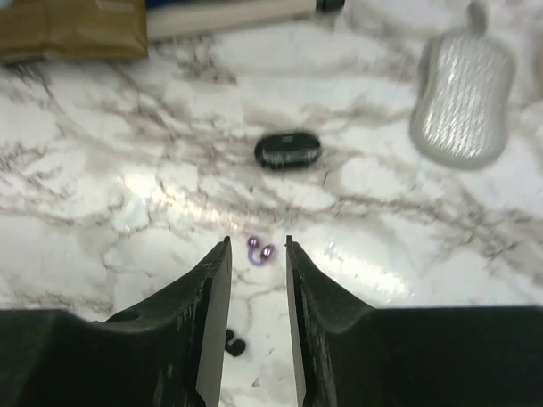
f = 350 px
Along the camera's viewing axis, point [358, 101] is 14.7 inches out.
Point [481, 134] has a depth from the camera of 13.7 inches.
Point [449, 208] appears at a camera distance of 13.8 inches.
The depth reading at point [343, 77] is 15.0 inches.
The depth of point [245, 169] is 14.2 inches.
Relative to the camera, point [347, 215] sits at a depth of 13.8 inches.
